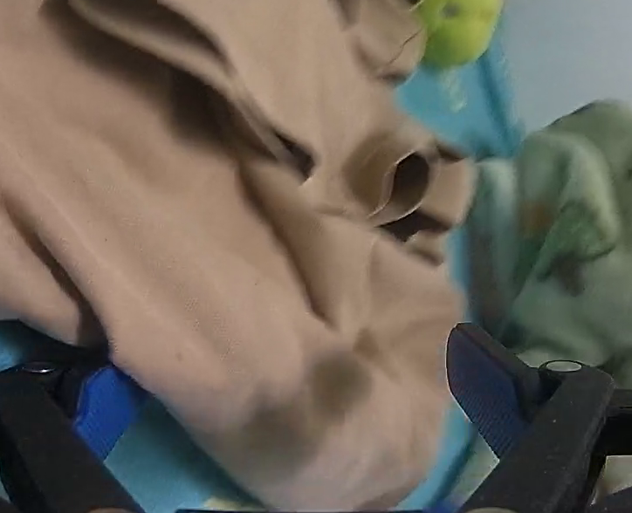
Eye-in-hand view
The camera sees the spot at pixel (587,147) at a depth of 23 inches.
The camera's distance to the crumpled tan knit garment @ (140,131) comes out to 6 inches.
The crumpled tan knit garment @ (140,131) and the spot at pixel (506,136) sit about 33 inches from each other.
